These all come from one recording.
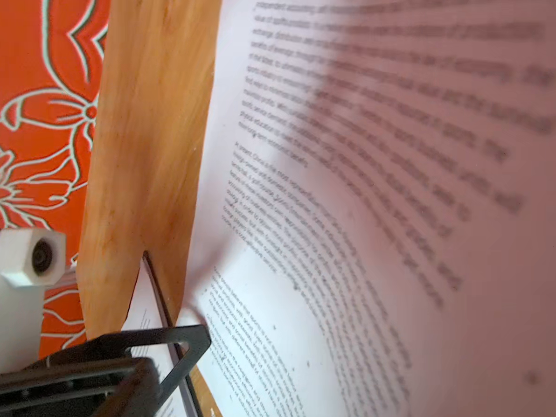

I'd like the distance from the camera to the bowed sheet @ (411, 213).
4.1 inches.

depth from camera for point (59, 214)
24.9 inches.

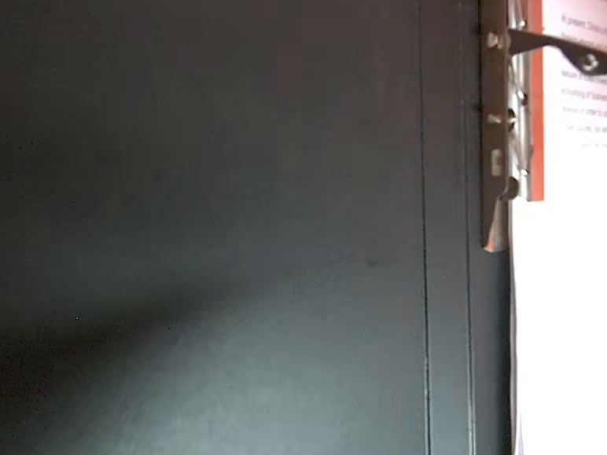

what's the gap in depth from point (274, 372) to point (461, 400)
1.7 inches.

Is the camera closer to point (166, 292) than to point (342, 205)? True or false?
True.

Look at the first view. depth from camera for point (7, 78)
15.2 inches.

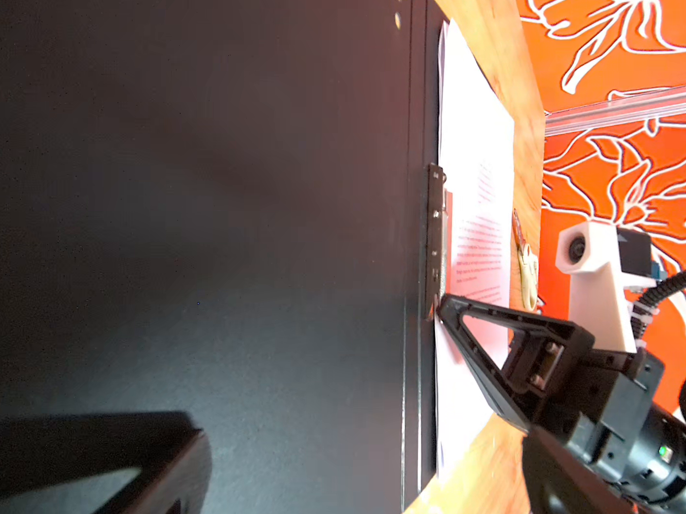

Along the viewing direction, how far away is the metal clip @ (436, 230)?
8.6 inches.

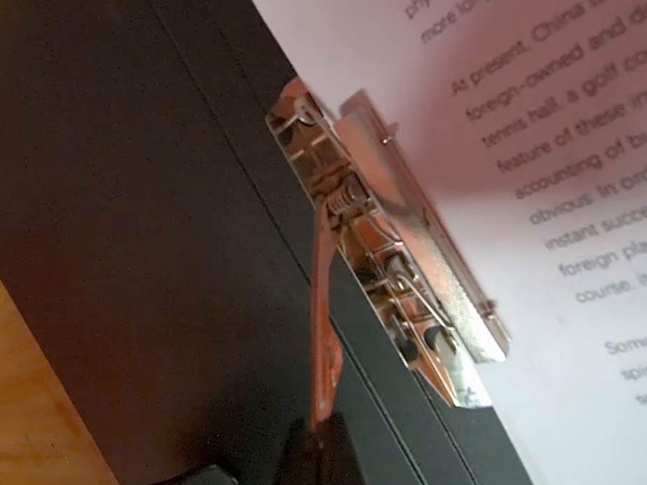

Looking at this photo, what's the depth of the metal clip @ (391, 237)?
5.2 inches.

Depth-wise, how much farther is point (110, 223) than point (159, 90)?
2.0 inches.

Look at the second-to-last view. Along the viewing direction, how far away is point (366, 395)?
6.3 inches.

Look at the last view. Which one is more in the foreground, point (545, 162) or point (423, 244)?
Point (545, 162).

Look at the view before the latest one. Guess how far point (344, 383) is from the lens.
5.8 inches.

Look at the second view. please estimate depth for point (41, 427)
4.4 inches.

